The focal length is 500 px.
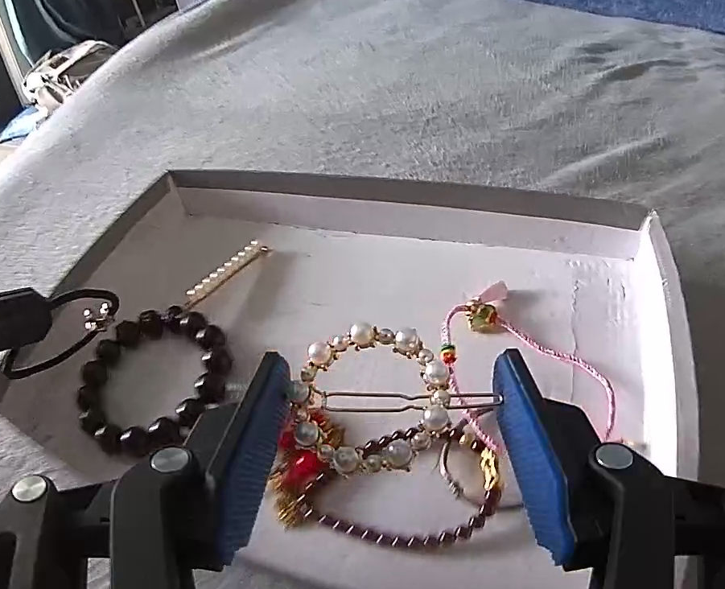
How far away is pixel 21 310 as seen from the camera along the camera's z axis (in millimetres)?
142

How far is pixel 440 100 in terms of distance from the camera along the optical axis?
1.261ft

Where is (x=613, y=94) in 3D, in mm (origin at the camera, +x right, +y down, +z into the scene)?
(216, -169, 362)

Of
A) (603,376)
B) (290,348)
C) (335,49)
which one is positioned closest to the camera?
(603,376)

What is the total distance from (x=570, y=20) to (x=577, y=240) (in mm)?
463

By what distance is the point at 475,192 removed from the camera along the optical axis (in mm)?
240

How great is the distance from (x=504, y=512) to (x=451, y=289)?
0.11m

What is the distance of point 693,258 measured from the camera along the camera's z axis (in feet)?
0.77

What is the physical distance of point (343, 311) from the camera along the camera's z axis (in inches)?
9.58

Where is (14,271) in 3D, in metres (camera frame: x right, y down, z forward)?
(-0.264, -0.010, 0.308)

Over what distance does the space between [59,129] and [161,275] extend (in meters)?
0.33

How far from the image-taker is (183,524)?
72 mm

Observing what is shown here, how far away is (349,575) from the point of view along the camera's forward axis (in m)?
0.16

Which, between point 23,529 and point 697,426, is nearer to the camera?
point 23,529

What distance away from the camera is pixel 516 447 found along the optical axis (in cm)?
9.9

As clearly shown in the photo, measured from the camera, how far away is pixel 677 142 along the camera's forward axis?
12.10 inches

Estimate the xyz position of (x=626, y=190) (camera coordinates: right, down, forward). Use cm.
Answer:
(17.0, -6.4, 28.3)

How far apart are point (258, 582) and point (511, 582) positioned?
0.295 feet

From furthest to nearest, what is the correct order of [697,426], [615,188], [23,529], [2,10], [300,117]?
1. [2,10]
2. [300,117]
3. [615,188]
4. [697,426]
5. [23,529]

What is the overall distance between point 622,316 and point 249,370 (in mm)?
177

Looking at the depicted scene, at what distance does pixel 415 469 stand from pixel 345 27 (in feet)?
1.79

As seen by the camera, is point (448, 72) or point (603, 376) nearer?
point (603, 376)

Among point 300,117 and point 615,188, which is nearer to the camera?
point 615,188
